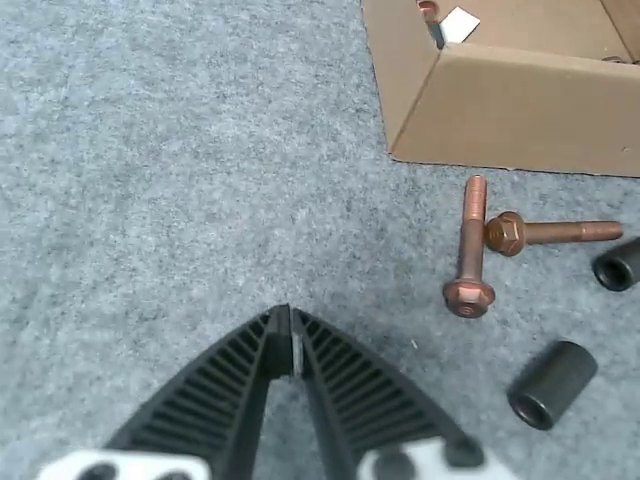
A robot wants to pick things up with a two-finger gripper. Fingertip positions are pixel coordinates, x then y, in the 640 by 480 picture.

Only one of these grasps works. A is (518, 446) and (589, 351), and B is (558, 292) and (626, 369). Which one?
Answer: A

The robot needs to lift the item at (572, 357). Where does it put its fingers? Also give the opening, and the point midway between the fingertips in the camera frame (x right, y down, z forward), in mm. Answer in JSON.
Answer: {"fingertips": [[509, 344], [583, 426]], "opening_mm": 41, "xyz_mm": [93, 59, 185]}

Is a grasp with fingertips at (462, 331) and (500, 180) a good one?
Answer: No

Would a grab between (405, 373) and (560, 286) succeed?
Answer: No

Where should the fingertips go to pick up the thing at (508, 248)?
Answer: [[435, 223], [534, 270]]

